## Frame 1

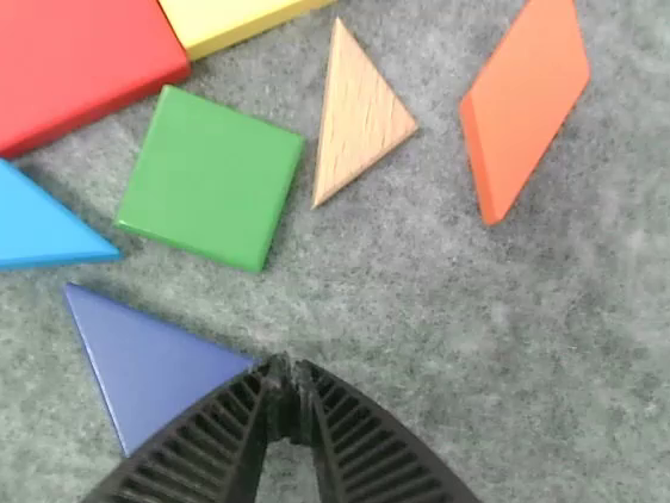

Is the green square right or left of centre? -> left
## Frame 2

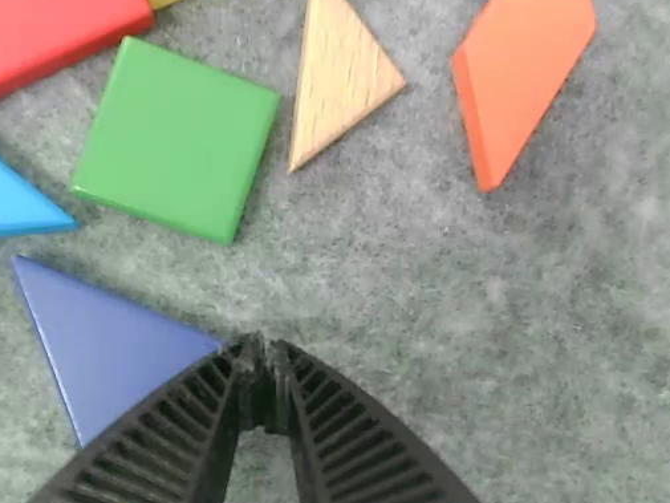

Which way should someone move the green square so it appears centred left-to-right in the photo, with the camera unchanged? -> right
